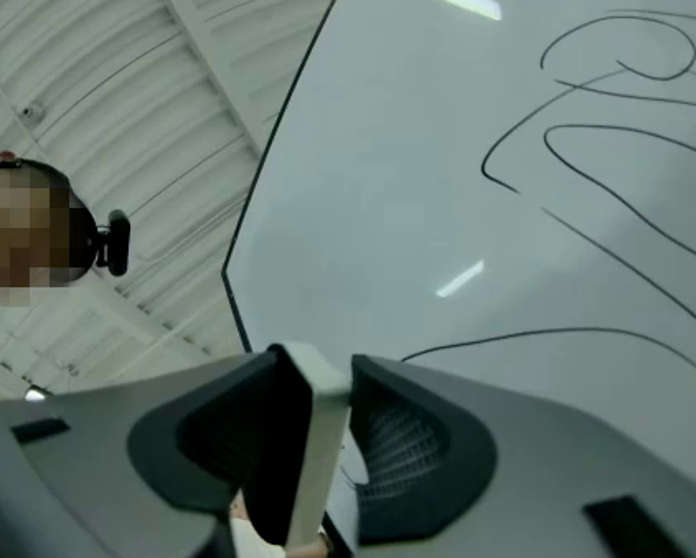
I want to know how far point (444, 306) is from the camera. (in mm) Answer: Approx. 162 millimeters
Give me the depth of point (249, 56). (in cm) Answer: Approx. 106.9 centimeters
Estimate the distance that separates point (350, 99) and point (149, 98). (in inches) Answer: Approx. 60.2 inches
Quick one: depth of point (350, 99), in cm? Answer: Approx. 25.0 centimeters
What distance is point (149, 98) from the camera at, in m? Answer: Approx. 0.907 meters
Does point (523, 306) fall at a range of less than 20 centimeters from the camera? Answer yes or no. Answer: Yes
